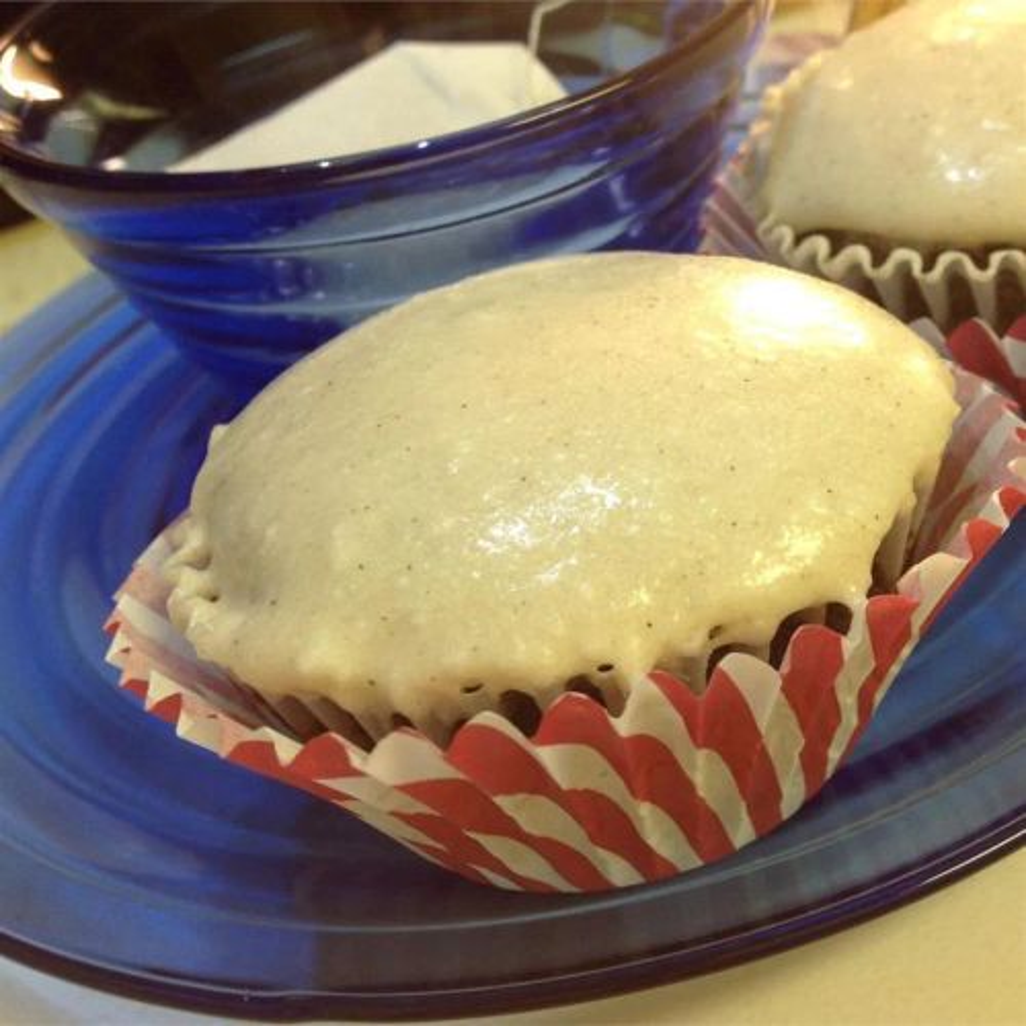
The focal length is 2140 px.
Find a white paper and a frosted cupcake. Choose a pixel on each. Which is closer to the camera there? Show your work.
White paper: pixel (390, 105), depth ≈ 26.8 cm
Frosted cupcake: pixel (557, 489), depth ≈ 18.2 cm
Compare the depths: 18.2 < 26.8
Closer: frosted cupcake
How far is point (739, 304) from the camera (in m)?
0.20
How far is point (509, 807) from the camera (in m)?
0.18
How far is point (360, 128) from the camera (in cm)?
26.6
